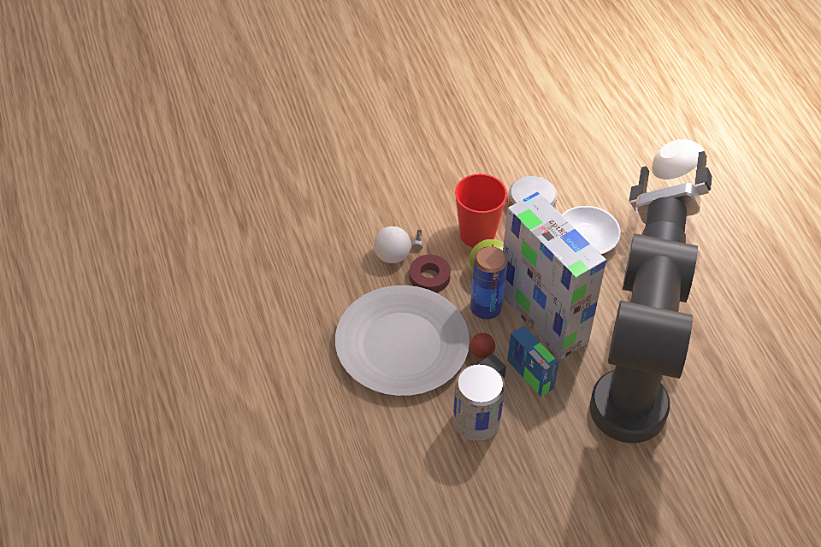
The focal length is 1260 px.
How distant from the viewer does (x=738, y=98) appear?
2412 mm

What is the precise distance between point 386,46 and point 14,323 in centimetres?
90.8

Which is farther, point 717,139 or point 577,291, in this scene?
point 717,139

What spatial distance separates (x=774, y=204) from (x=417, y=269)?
658mm

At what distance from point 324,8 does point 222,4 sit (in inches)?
8.16

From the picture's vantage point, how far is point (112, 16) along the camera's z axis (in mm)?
2536

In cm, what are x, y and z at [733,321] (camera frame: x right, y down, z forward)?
(53.4, 8.0, 208.8)

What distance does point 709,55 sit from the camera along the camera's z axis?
2.485 m

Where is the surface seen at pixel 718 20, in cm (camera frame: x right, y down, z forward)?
(62.3, -51.3, 255.1)

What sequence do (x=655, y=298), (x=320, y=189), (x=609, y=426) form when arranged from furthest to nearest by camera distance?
(x=320, y=189), (x=609, y=426), (x=655, y=298)

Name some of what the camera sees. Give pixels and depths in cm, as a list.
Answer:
- bowl (594, 226): 220.6 cm
- cup (479, 199): 217.4 cm

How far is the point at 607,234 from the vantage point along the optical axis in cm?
219.1

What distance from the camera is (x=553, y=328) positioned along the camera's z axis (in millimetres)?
2005

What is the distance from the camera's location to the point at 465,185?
214.1cm

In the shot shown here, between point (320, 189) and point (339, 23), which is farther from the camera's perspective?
point (339, 23)

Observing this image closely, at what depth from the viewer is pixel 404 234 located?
212.2 cm

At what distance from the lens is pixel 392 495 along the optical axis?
188.4cm

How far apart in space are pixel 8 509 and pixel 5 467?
74 mm
